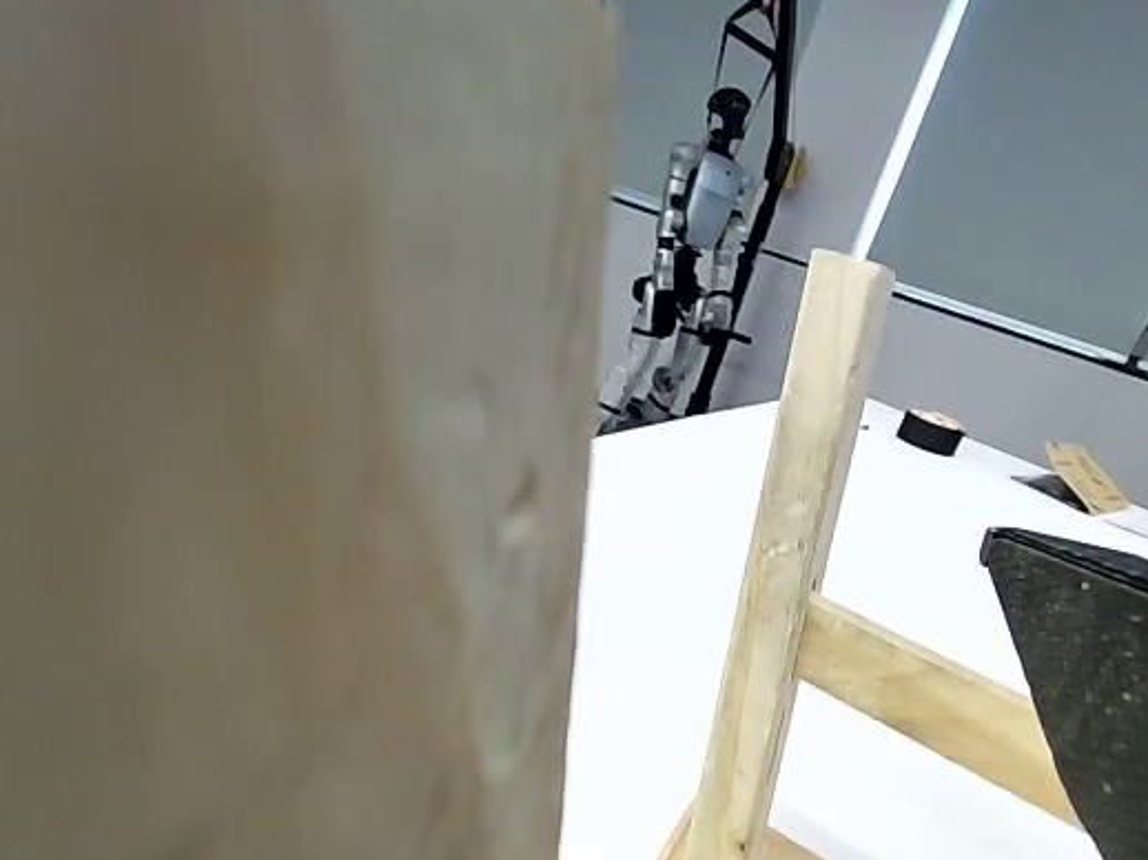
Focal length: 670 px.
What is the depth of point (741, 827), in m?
0.20
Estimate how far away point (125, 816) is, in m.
0.04
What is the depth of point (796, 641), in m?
0.19
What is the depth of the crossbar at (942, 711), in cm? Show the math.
True size ≈ 2.6 cm
Endpoints: (924, 745), (966, 667)
Size in pixels = √((966 − 924)² + (745 − 667)²) = 89 px
Distance from the camera = focal length × true size / size in pixels = 670 × 2.6 / 89 = 19.6 cm
